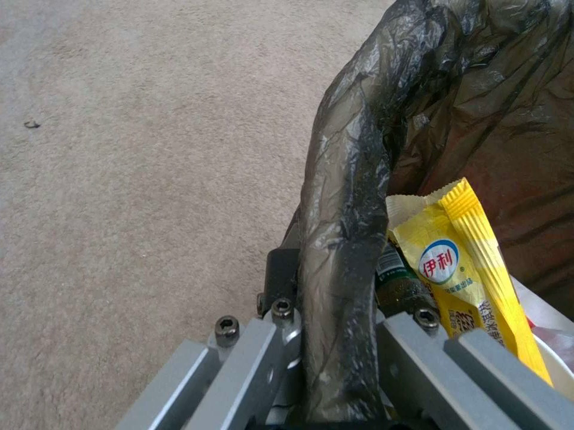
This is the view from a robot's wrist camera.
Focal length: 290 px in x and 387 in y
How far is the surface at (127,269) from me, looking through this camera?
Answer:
The distance from the camera to the surface at (127,269) is 358 mm.
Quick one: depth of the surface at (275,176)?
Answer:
The surface at (275,176) lies at roughly 450 mm from the camera.
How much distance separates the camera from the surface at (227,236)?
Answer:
Relative to the camera, the surface at (227,236) sits at a depth of 396 mm.
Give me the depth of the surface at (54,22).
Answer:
The distance from the camera to the surface at (54,22) is 509 mm.
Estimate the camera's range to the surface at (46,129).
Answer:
The distance from the camera to the surface at (46,129) is 417 mm.
